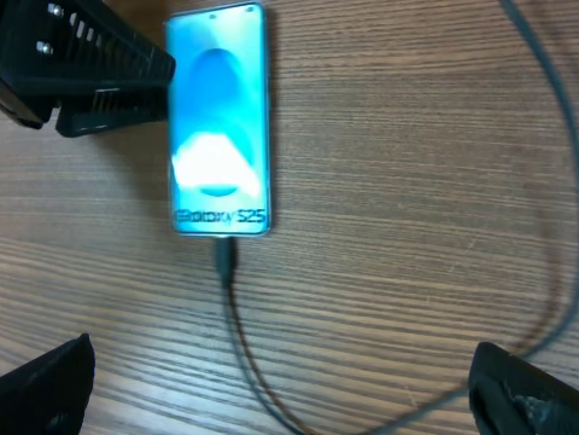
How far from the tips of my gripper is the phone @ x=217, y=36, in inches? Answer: 8.7
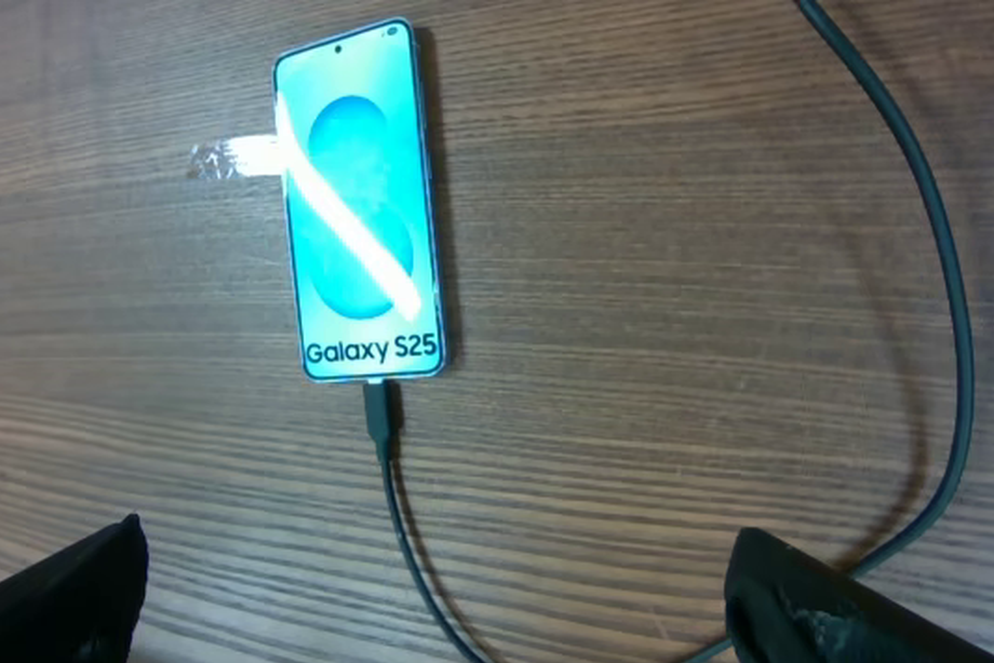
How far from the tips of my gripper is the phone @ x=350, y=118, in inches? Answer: 8.2
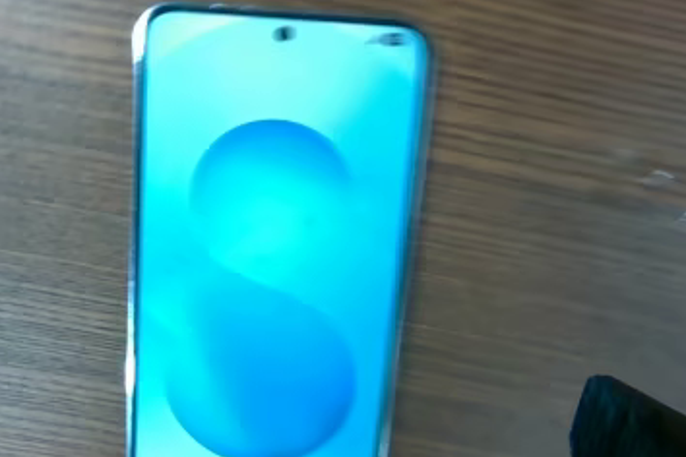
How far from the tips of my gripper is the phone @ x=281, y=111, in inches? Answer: 3.2
